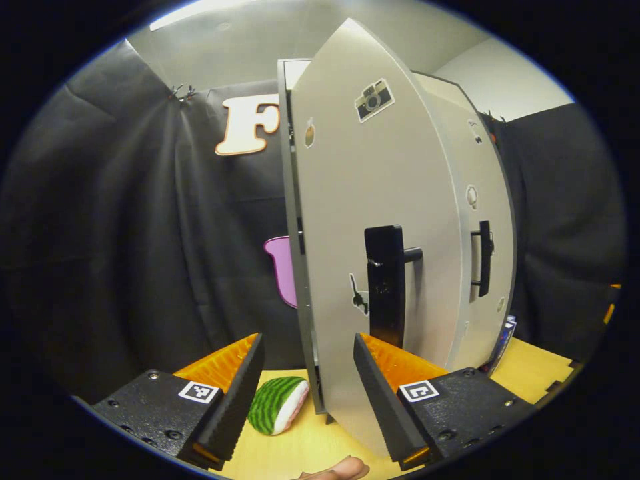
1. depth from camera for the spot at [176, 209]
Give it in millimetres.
Roughly 553 mm.
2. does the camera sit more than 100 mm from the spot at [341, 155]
Yes.
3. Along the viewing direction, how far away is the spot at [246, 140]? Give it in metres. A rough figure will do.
Roughly 0.62 m.
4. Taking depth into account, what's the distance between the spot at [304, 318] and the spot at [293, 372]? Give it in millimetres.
Roughly 571 mm.
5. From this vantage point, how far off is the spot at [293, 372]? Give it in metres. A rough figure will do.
Roughly 0.68 m.
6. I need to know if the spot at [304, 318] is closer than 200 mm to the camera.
No.
